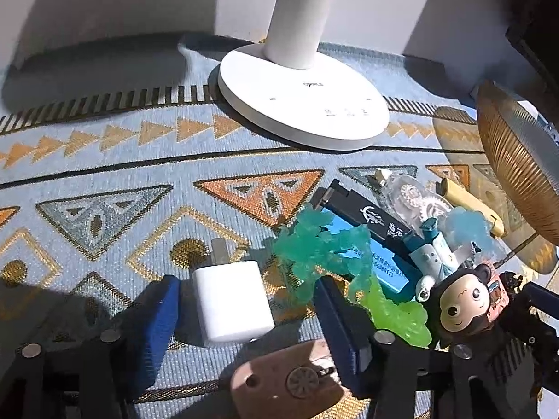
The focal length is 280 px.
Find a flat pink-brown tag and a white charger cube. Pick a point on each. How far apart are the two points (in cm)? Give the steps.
Flat pink-brown tag: pixel (286, 389), depth ≈ 9.9 cm
White charger cube: pixel (233, 304), depth ≈ 10.1 cm
Difference in the image plane ≈ 4.5 cm
Depth difference = 10.1 - 9.9 = 0.2 cm
Straight-line distance = √(difference in the image plane² + depth difference²) = √(4.5² + 0.2²) = 4.5 cm
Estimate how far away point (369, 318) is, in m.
0.081
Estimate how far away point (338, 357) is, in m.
0.079
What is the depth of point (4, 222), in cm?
12.5
